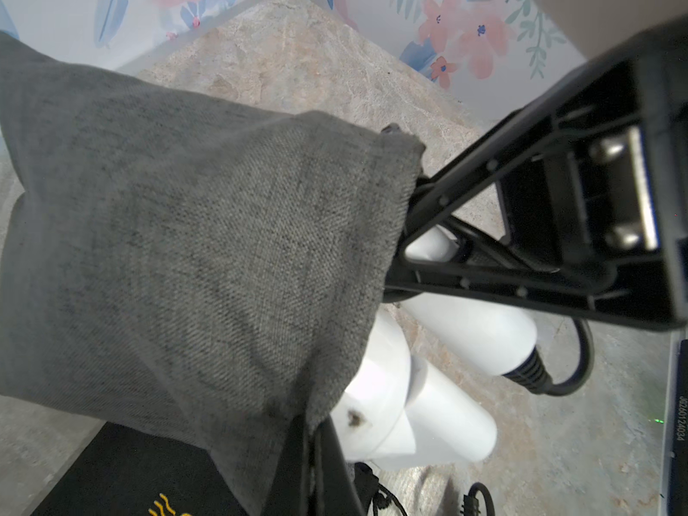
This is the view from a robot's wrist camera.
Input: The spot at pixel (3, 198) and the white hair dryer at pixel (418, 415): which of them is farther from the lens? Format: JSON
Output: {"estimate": "spot at pixel (3, 198)"}
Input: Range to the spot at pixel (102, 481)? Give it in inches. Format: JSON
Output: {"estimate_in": 7.3}
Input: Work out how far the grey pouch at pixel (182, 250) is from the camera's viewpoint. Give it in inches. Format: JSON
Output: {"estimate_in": 3.3}
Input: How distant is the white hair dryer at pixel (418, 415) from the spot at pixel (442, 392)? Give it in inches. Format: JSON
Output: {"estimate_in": 0.5}
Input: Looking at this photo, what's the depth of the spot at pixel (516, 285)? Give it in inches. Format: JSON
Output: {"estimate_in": 3.6}
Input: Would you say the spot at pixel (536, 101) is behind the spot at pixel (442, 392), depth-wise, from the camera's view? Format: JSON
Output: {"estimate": false}
